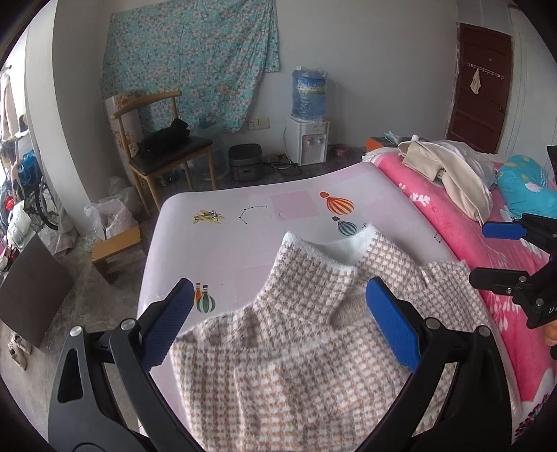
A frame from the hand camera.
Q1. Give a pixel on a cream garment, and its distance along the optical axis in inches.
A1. (x=449, y=174), 17.2in

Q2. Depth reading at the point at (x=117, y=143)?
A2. 42.3in

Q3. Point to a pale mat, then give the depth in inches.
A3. (x=226, y=243), 15.2in

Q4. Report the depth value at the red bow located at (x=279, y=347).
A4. Not visible

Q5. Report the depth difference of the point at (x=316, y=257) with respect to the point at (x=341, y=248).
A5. -2.3in

